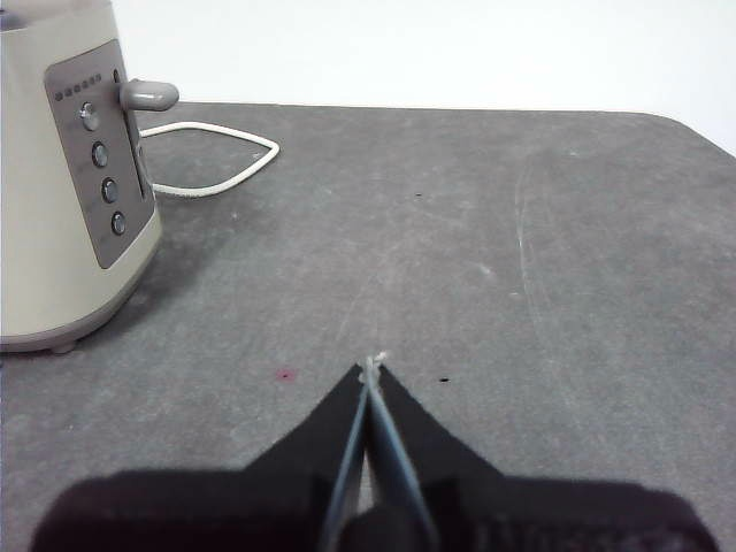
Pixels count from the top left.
> Looking at this wrist-camera photo, should the end effector go up or down to be pointed right at the toaster?
up
> The button @ column 119, row 219: how far in front of the fingers, along the direction the hand points, in meters? Round it.
approx. 0.18 meters
> What's the sideways correction so the jaws line up with the toaster, in meters? Round it.
left 0.15 meters
> Horizontal alignment with the button @ column 119, row 219 requires moving which way, left or right?
left
